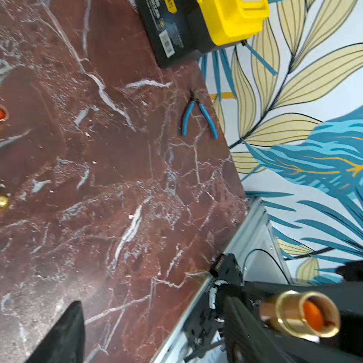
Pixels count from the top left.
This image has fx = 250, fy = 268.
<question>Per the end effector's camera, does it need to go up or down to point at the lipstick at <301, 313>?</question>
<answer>Down, in the camera frame.</answer>
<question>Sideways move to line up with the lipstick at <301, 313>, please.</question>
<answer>65 mm to the right.</answer>
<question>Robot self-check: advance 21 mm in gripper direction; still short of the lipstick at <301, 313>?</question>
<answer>no</answer>
